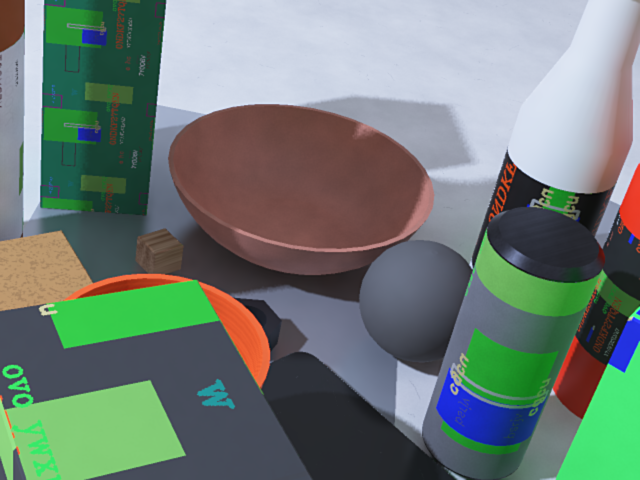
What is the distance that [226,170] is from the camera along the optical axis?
667 mm

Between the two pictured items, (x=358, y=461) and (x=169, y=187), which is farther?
(x=169, y=187)

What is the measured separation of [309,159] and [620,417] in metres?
0.367

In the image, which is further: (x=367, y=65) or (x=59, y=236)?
(x=367, y=65)

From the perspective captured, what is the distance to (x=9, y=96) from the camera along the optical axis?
0.474 m

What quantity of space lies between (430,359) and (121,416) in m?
0.300

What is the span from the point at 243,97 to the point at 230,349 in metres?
0.506

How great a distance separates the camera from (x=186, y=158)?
0.637m

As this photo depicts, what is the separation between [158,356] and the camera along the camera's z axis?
294 millimetres

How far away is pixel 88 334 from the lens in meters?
0.296

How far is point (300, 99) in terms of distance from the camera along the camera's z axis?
80.0 centimetres

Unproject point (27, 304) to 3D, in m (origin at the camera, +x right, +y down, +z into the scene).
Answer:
(-0.133, 0.029, 0.466)

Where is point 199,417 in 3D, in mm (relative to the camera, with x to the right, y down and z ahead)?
(-33, 48, 277)

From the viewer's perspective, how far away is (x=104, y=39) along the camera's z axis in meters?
0.566

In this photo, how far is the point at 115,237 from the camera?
617mm

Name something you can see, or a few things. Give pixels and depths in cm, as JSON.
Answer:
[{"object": "block", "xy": [159, 252], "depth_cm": 58.2}, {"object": "bowl", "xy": [299, 187], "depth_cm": 68.5}]

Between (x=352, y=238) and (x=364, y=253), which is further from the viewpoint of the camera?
(x=352, y=238)

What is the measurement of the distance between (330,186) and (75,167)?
169mm
